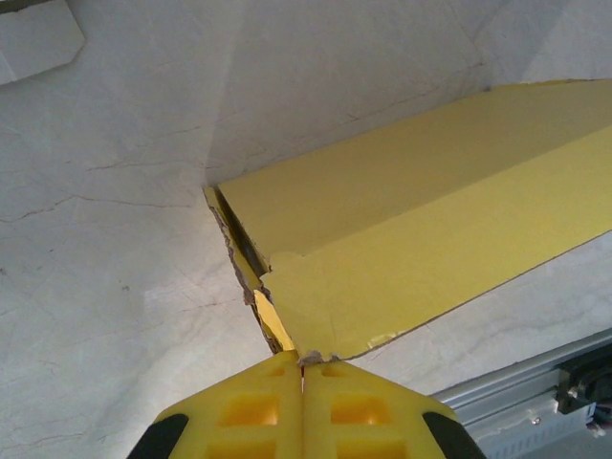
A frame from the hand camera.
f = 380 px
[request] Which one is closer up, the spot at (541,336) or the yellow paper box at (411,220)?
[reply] the yellow paper box at (411,220)
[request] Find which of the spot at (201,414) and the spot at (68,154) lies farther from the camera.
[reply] the spot at (68,154)
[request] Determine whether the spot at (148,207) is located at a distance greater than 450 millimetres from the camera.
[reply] no
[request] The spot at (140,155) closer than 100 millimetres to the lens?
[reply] no
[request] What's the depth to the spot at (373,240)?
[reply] 115 millimetres
